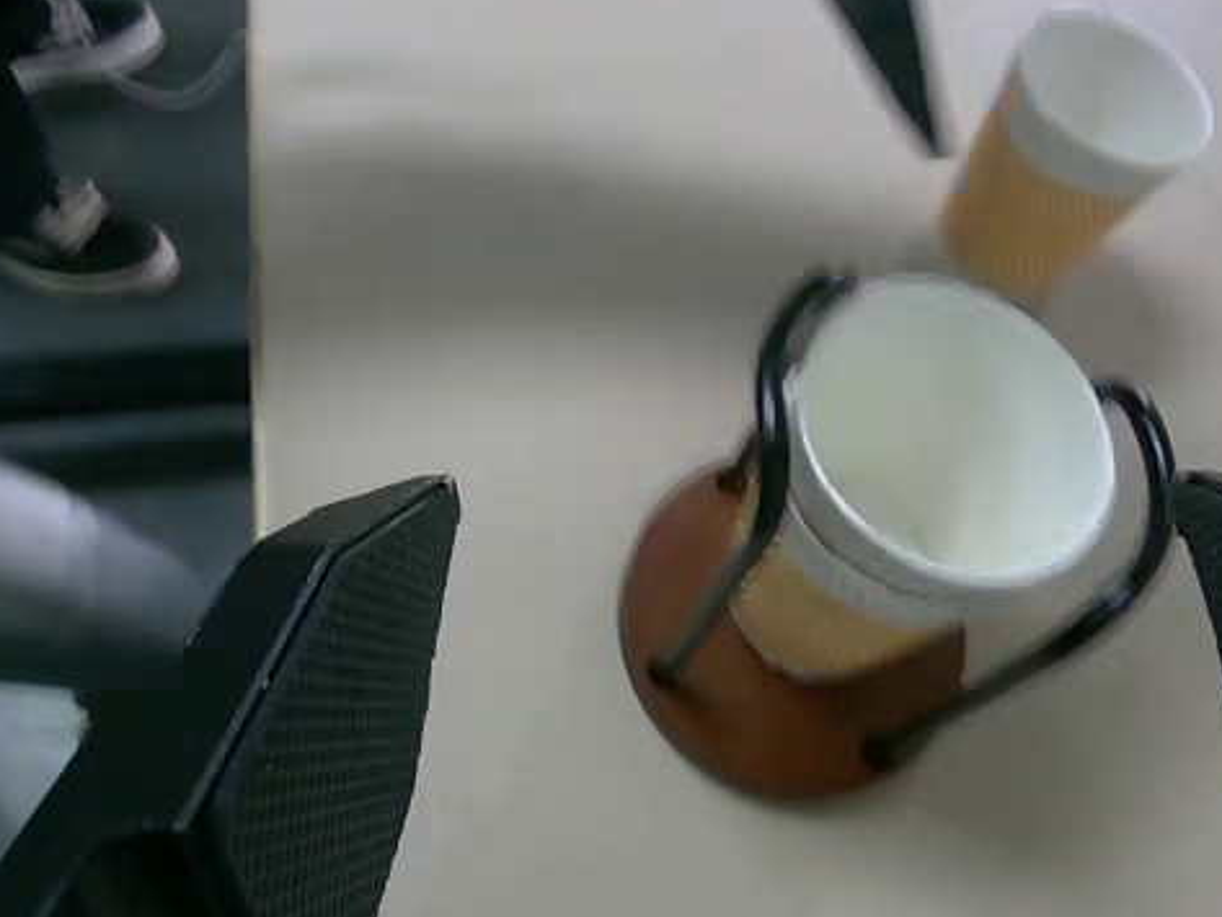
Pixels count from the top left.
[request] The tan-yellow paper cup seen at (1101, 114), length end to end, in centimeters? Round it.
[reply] 10 cm
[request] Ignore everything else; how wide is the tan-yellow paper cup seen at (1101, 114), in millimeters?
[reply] 61 mm
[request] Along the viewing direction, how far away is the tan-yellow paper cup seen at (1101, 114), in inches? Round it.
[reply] 15 in
